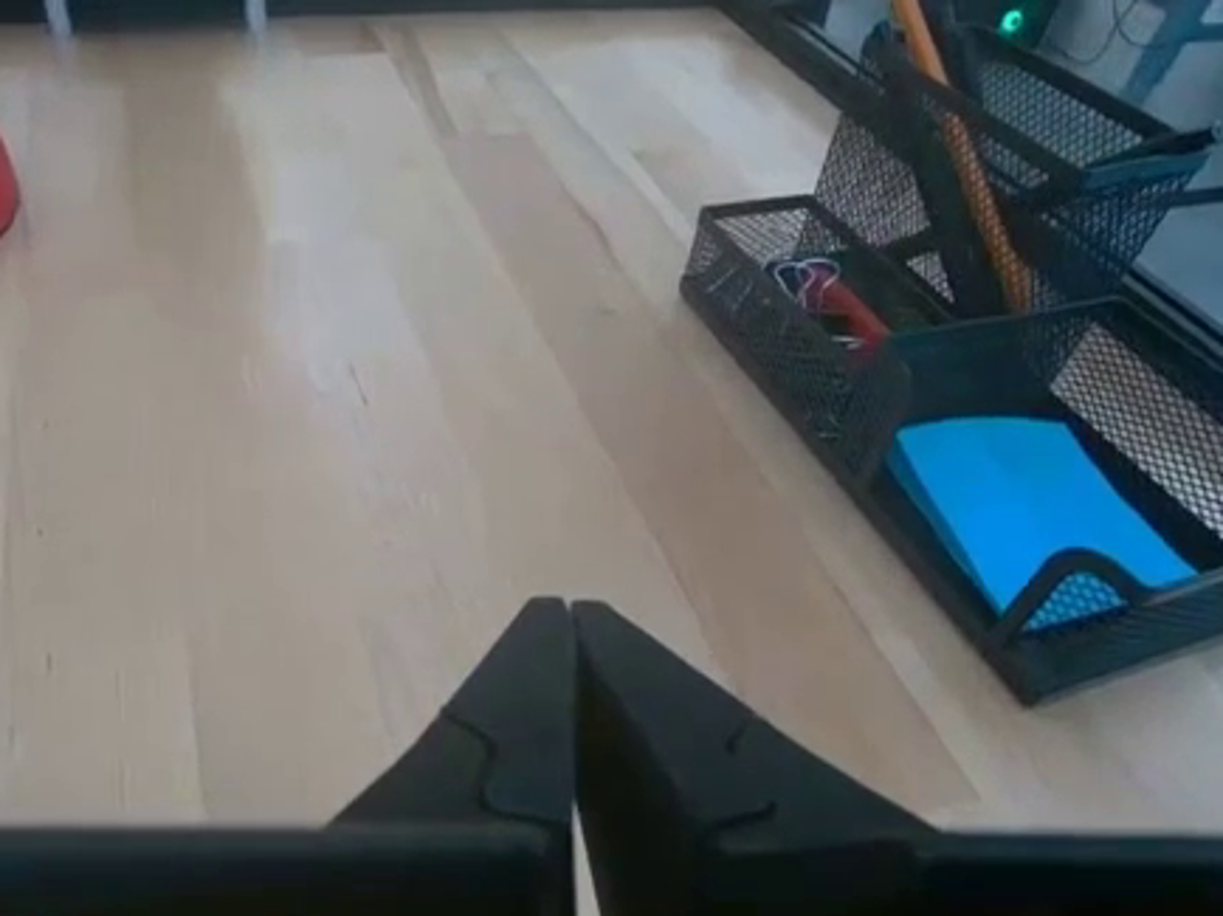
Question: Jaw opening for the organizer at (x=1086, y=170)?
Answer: 4.1 in wide.

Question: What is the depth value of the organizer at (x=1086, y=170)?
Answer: The depth is 10.5 in.

